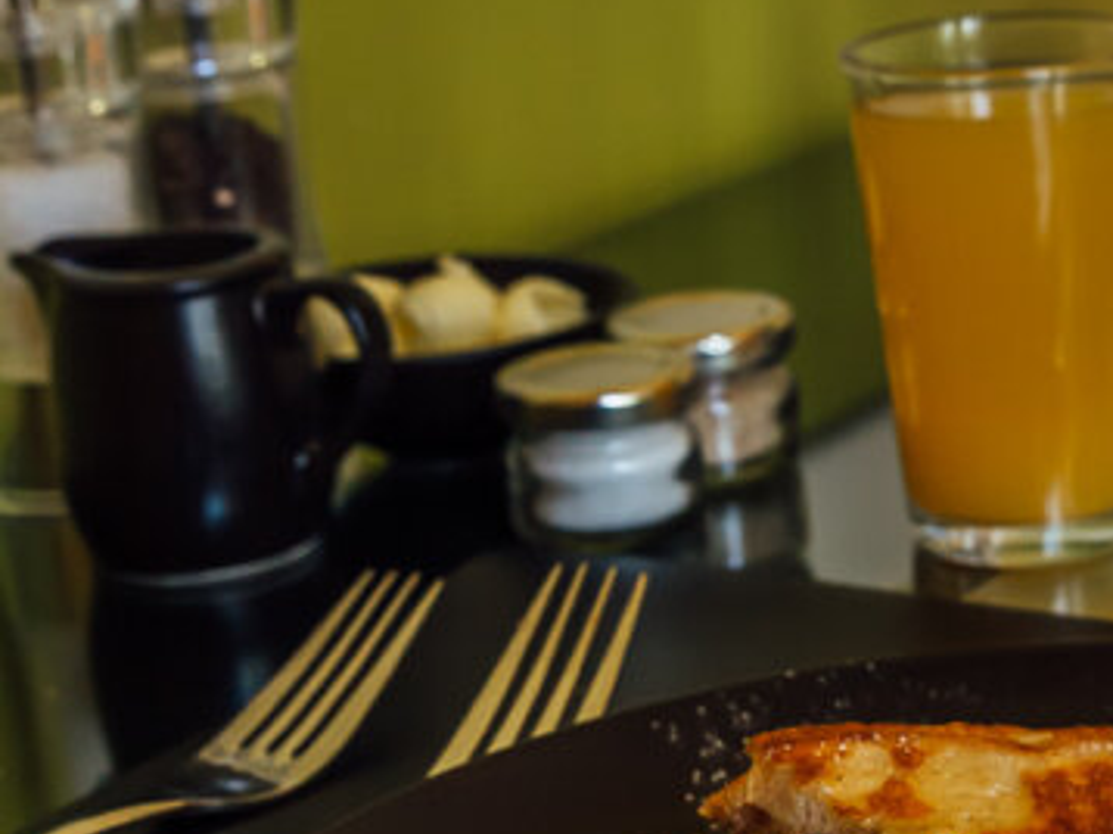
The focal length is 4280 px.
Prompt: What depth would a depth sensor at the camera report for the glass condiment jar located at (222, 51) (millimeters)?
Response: 974 mm

